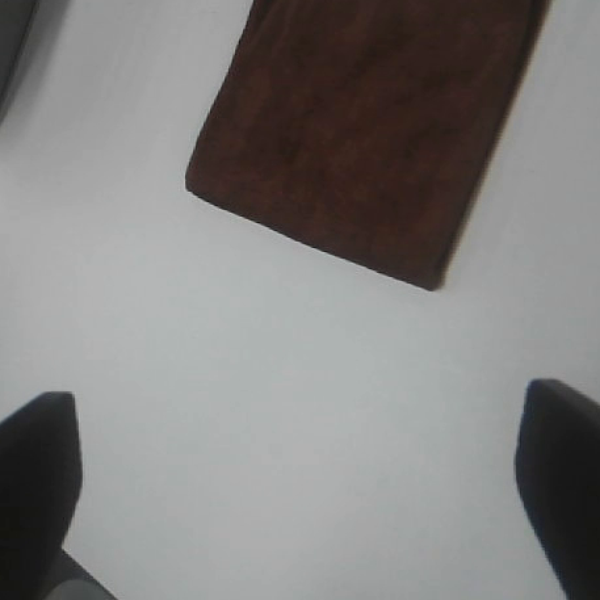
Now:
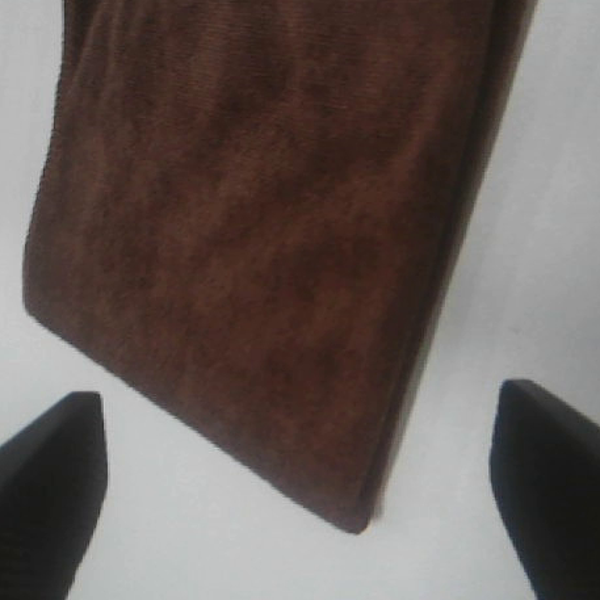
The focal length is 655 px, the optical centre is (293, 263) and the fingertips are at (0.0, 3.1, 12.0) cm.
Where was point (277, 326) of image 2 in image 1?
[388, 174]
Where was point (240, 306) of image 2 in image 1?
[363, 166]
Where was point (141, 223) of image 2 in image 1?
[293, 123]
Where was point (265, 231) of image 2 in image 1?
[386, 123]
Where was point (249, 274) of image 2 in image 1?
[371, 147]
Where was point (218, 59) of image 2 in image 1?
[365, 29]
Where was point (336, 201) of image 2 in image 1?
[435, 103]
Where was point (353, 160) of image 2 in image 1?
[448, 82]
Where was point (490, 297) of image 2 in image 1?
[519, 153]
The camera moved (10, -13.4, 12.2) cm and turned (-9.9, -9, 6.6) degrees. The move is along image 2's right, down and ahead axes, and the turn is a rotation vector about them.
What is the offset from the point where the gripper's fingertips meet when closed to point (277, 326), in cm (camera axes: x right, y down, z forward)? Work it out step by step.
In image 1: (388, 174)
Lens distortion: small
With the camera's turn undone = (388, 174) rotated by (9.9, 9, -6.6) degrees = (484, 32)
Parallax in y = 32 - 326 = -294 px
Pixels from centre = 32 - 263 = -231 px
Depth = (focal length · move down - pixels from centre · move ahead) / parallax = (655 · (-13.4) - (-231) · 12.2) / (-294) = (-8777 - (-2818.2)) / (-294) = -5958.8 / (-294) = 20.3 cm
Right of the camera = (x - centre x) · depth / focal length = (277 - 293) · 20.3 / 655 = -0.5 cm
Down from the camera = (y - centre y) · depth / focal length = (326 - 263) · 20.3 / 655 = 2.0 cm
From the fingertips = (right, down, depth) - fingertips = (-0.5, 2.0, 20.3) - (0.0, 3.1, 12.0) = (-0.5, -1.1, 8.3) cm
Between the fingers? no
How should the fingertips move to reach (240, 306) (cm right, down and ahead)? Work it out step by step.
In image 1: (363, 166)
Lens distortion: small
With the camera's turn undone = (363, 166) rotated by (9.9, 9, -6.6) degrees = (456, 27)
Parallax in y = 27 - 306 = -279 px
Pixels from centre = 27 - 263 = -236 px
Depth = (focal length · move down - pixels from centre · move ahead) / parallax = (655 · (-13.4) - (-236) · 12.2) / (-279) = (-8777 - (-2879.2)) / (-279) = -5897.8 / (-279) = 21.1 cm
Right of the camera = (x - centre x) · depth / focal length = (240 - 293) · 21.1 / 655 = -1.7 cm
Down from the camera = (y - centre y) · depth / focal length = (306 - 263) · 21.1 / 655 = 1.4 cm
From the fingertips = (right, down, depth) - fingertips = (-1.7, 1.4, 21.1) - (0.0, 3.1, 12.0) = (-1.7, -1.7, 9.1) cm
Between the fingers? no
